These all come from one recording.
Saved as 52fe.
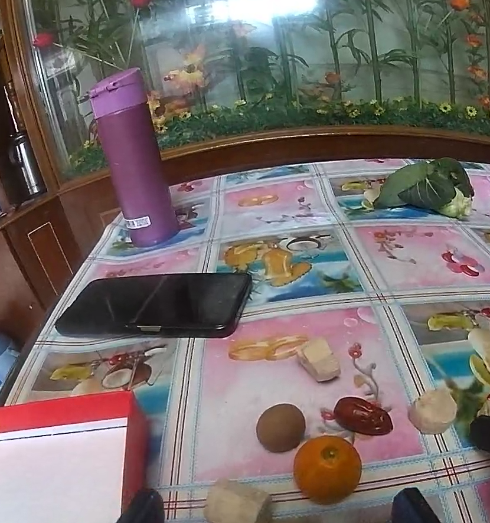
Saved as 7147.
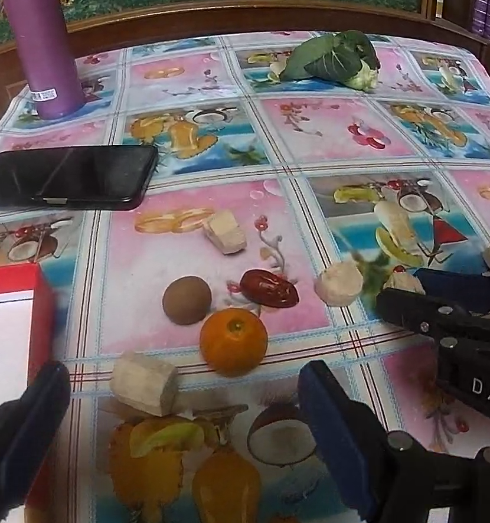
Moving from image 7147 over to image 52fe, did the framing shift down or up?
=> up
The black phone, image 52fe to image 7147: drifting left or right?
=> left
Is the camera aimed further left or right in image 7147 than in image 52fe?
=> right
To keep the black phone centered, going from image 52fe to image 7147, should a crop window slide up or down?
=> up
